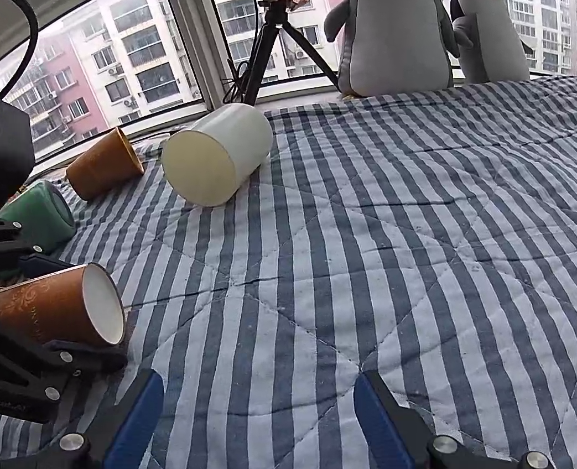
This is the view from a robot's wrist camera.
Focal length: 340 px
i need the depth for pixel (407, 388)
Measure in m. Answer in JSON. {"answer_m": 0.141}
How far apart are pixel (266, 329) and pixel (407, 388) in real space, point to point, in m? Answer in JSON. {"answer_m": 0.082}
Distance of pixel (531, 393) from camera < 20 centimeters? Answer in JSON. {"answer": true}
